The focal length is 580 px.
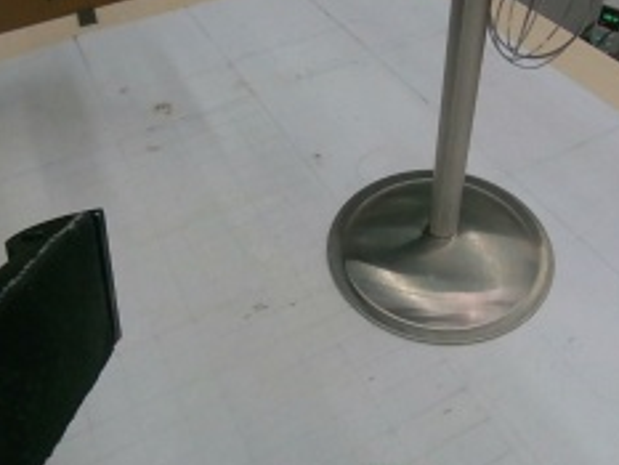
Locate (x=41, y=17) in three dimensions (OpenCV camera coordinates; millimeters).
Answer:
(-880, -707, 1884)

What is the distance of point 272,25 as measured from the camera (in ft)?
1.966

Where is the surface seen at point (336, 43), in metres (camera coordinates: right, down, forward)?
(0.027, -0.188, 0.568)

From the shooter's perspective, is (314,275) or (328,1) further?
(328,1)

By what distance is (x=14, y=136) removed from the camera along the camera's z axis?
50.0 cm

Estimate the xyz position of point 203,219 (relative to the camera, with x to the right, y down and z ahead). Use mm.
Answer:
(-76, -10, 419)

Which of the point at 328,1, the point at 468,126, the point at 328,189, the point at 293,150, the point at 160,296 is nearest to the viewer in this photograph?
the point at 468,126

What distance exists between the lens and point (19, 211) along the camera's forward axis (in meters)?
0.438

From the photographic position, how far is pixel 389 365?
1.091 ft

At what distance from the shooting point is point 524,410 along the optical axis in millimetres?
309

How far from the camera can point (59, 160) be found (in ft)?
1.555

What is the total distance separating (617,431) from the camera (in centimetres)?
29.7

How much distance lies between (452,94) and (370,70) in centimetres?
25.6

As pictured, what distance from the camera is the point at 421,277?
36.2 centimetres

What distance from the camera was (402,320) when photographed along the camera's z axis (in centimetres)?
34.6

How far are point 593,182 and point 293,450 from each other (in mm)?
286

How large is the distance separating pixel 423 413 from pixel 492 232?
0.437ft

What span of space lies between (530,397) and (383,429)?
0.082 m

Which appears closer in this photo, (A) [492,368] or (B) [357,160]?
(A) [492,368]

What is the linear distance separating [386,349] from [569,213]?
0.558ft

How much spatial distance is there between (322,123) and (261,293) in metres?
0.176

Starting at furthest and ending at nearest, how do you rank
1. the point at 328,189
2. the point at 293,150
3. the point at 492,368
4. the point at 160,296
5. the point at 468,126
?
the point at 293,150, the point at 328,189, the point at 160,296, the point at 492,368, the point at 468,126

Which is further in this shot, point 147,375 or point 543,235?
point 543,235
